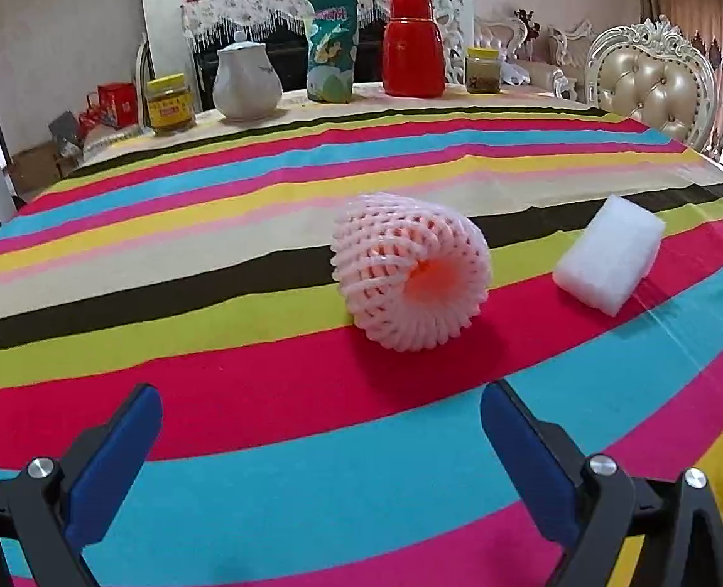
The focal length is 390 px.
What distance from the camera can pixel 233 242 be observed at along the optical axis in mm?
307

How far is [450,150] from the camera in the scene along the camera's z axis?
0.469m

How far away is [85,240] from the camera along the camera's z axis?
324mm

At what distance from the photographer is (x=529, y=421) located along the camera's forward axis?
0.298ft

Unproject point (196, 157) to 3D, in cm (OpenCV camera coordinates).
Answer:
(-23.1, -19.2, 49.0)

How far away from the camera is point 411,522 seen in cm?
13.9

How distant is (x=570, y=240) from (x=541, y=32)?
408.8cm

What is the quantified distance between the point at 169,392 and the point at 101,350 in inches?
2.77

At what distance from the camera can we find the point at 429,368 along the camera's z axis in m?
0.205

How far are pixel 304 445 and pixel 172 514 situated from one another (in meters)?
0.070

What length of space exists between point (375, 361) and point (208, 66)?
2.377m

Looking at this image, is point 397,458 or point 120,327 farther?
point 120,327

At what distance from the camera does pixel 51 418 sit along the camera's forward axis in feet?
0.539

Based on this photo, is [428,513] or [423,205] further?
[423,205]

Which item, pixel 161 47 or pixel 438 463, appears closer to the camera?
pixel 438 463

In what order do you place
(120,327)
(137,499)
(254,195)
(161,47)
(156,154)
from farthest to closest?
1. (161,47)
2. (156,154)
3. (254,195)
4. (120,327)
5. (137,499)

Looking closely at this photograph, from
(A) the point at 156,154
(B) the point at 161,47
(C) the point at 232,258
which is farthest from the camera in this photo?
(B) the point at 161,47

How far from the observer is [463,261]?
194mm

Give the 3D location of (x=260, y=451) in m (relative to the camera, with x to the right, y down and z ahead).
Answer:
(-0.045, 0.074, 0.165)

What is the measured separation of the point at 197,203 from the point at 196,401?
254mm

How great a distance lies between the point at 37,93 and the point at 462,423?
4114 mm

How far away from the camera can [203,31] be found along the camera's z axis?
1752 mm

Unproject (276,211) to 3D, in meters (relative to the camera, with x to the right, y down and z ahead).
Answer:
(-0.079, -0.077, 0.349)
